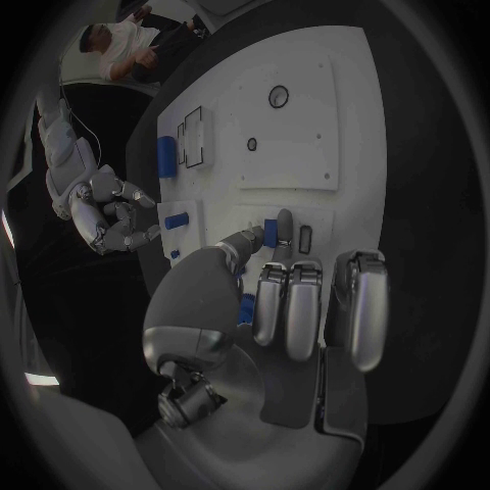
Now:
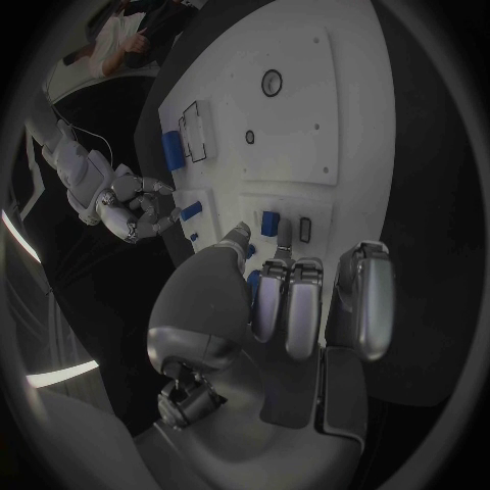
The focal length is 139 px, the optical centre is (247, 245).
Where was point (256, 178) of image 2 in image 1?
[255, 185]
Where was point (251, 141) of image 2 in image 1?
[253, 148]
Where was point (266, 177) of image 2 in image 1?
[266, 184]
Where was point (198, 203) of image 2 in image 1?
[185, 214]
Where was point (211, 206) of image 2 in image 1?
[199, 219]
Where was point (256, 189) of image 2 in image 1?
[252, 199]
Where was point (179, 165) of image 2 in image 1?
[169, 174]
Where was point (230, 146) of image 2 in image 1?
[228, 155]
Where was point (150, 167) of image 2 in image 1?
[138, 178]
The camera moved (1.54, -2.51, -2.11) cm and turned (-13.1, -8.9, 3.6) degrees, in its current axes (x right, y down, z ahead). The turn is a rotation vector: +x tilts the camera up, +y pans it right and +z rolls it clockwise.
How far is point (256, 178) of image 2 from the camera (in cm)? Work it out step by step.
In image 1: (255, 185)
Lens distortion: too large to triangulate
Depth ~ 15.1 cm
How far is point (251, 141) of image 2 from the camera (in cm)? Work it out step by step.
In image 1: (253, 148)
Lens distortion: too large to triangulate
Depth ~ 13.5 cm
